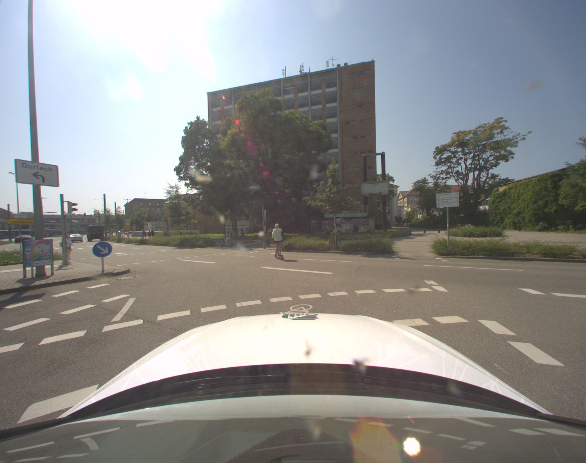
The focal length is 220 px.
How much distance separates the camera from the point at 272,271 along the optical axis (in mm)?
8318

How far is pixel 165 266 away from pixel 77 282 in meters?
3.13

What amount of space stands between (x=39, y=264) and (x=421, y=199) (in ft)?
180

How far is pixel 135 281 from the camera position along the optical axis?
273 inches

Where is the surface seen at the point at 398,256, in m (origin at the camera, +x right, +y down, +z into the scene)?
(5.66, 1.42, 12.23)

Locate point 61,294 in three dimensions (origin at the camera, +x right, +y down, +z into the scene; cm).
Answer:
(-603, 163, 560)

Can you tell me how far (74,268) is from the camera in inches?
388

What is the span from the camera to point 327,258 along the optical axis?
11719 mm

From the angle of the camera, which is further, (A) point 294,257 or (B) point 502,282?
(A) point 294,257

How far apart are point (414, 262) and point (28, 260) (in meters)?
20.2

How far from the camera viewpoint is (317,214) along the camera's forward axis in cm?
3327

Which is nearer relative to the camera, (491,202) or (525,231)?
(525,231)

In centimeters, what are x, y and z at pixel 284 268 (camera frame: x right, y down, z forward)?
(-51, 151, 882)

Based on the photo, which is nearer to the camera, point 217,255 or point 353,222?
point 217,255

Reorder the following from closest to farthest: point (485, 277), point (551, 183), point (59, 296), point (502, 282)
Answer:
point (59, 296), point (502, 282), point (485, 277), point (551, 183)

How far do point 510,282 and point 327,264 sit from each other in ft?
19.0

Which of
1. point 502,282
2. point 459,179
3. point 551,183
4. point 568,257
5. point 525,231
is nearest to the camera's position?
point 502,282

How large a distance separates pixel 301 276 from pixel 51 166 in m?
9.56

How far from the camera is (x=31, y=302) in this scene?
5.00 m

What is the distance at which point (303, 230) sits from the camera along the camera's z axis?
36958 millimetres

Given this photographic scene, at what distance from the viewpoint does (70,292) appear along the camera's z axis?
5758mm

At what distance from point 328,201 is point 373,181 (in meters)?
17.6

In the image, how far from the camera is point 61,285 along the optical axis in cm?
658
